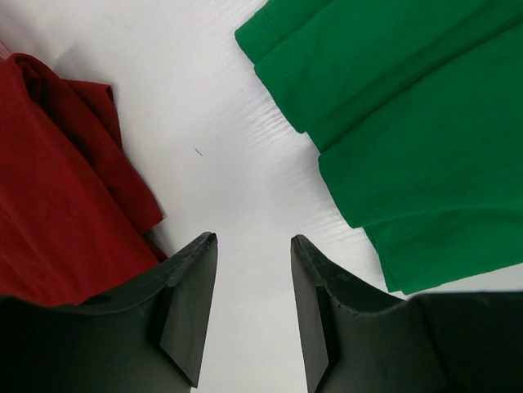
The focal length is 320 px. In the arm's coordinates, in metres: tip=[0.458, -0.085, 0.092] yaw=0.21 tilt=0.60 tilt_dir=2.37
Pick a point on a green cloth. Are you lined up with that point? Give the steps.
Green cloth: at (404, 89)
Spot straight below the gripper: (294, 185)
Offset right in the image ≈ 0.059 m
Offset up in the image ≈ 0.061 m
Image right, in the arm's axes = (cos(yaw), sin(yaw)) = (cos(0.21), sin(0.21)) = (0.978, 0.208)
Image up, in the arm's axes = (-sin(yaw), cos(yaw)) = (-0.208, 0.978)
Move = offset right × image right + offset up × image up = 0.059 × (0.978, 0.208) + 0.061 × (-0.208, 0.978) = (0.045, 0.072) m
Goal = tip + move = (0.458, -0.085) + (0.045, 0.072) = (0.503, -0.013) m
Length of the move = √(0.045² + 0.072²) = 0.085 m
Lined up (within 0.02 m)? 0.085 ≥ 0.02, so no
